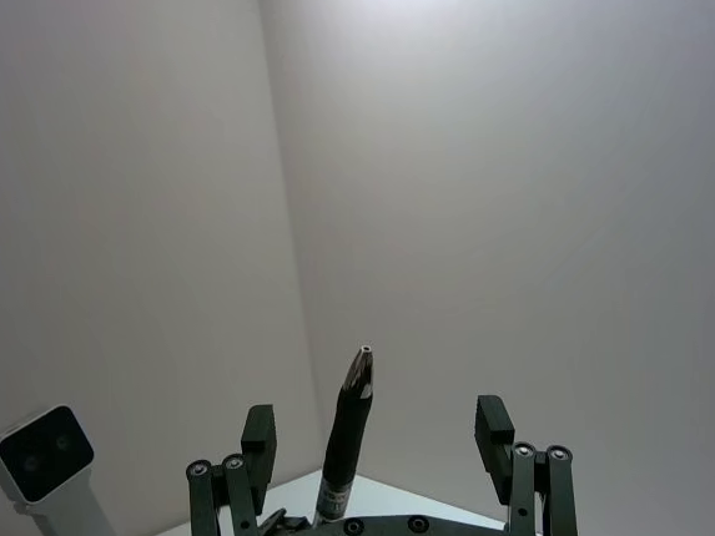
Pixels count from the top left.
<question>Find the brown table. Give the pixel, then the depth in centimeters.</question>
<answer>I don't see any brown table in this image.</answer>
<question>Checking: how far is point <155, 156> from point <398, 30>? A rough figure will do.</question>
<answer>Going straight from point <155, 156> to point <398, 30> covers 42 centimetres.</answer>
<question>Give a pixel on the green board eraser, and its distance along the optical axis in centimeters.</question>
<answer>I can't spot any green board eraser.</answer>
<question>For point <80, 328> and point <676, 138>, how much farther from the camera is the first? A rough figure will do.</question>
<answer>The depth of point <80, 328> minus the depth of point <676, 138> comes out to 24 centimetres.</answer>
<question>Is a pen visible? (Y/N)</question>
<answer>Y.</answer>
